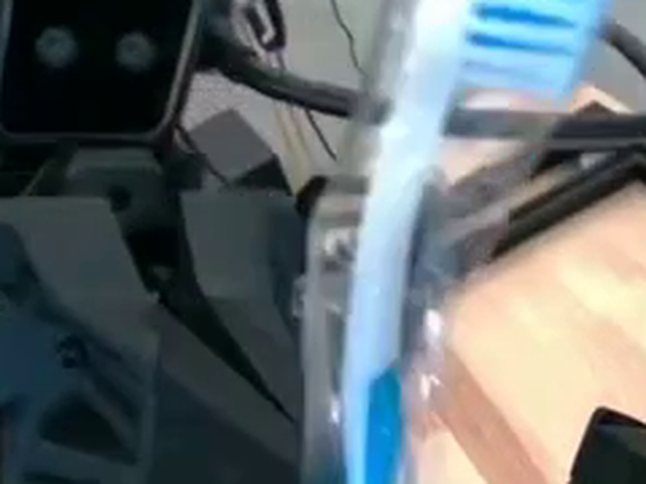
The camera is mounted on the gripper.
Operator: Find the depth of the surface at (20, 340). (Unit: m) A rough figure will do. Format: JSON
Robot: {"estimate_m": 0.16}
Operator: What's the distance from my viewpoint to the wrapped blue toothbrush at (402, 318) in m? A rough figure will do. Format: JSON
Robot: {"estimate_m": 0.09}
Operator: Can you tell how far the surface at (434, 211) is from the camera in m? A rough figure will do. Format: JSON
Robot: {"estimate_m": 0.09}
